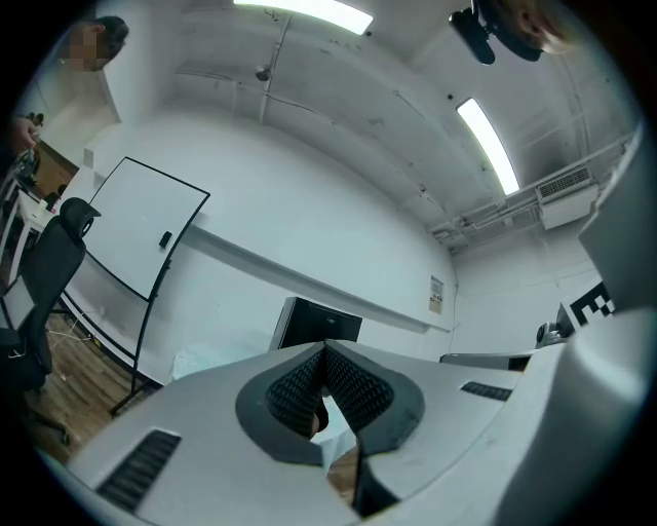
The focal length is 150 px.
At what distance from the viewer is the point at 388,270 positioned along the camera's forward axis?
1.76m

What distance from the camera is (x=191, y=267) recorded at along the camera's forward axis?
104.2 centimetres

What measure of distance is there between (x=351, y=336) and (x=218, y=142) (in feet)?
7.16

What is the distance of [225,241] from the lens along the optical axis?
1.12m

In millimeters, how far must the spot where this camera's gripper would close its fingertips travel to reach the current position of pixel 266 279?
1311

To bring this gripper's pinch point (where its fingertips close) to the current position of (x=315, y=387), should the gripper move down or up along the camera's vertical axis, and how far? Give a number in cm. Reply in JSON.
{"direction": "down", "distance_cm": 3.2}

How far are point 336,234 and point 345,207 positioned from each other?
39.7cm

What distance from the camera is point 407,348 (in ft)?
5.99

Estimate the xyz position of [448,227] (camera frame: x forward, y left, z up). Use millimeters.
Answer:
(2241, -2068, 620)

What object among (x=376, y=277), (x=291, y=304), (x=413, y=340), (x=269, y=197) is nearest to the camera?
(x=291, y=304)

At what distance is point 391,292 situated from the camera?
1.70 m

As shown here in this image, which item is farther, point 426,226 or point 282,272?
point 426,226

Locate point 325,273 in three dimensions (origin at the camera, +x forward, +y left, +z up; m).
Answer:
(1.398, 0.018, -0.094)

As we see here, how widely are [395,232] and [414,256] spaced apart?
1.495 feet

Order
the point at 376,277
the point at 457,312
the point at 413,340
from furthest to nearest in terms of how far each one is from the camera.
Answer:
the point at 457,312
the point at 413,340
the point at 376,277

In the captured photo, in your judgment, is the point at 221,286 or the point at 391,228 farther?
the point at 391,228

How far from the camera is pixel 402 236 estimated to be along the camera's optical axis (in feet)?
6.69

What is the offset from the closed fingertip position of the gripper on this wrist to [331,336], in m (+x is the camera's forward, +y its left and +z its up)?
(0.652, -0.008, -0.327)

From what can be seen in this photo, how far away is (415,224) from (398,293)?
125.6 centimetres

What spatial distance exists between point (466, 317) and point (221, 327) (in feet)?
11.40

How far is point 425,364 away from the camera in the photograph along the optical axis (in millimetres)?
64

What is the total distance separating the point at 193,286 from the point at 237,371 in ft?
4.69

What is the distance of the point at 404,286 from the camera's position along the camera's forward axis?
183.6 centimetres

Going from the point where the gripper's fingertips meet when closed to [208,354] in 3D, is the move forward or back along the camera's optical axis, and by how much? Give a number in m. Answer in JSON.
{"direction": "forward", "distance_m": 0.548}

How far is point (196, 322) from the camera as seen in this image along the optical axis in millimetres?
972

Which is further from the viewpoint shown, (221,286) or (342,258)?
(342,258)

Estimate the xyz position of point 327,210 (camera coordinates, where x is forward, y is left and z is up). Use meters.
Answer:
(1.574, -0.001, 0.562)
